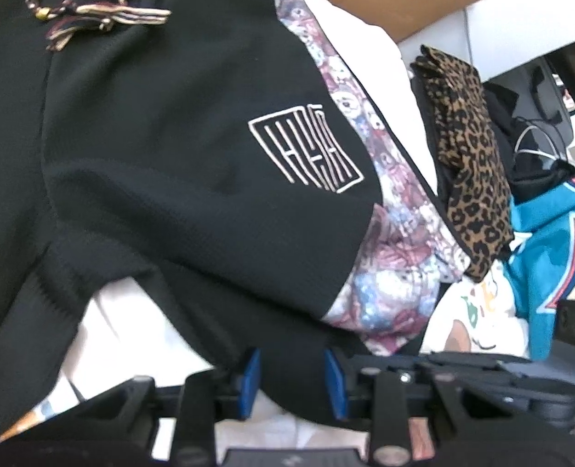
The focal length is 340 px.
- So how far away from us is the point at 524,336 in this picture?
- About 0.46 m
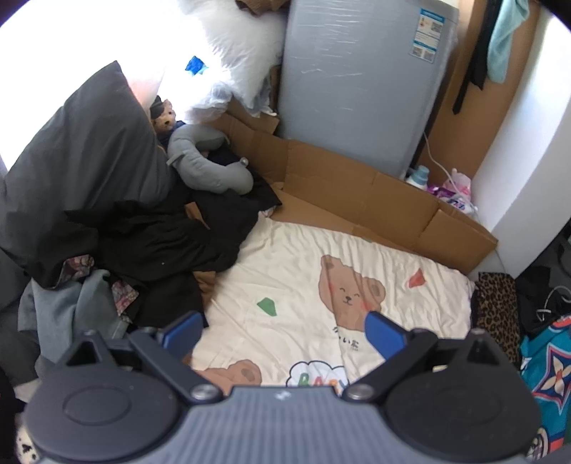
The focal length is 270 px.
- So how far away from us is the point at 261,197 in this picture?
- About 0.86 m
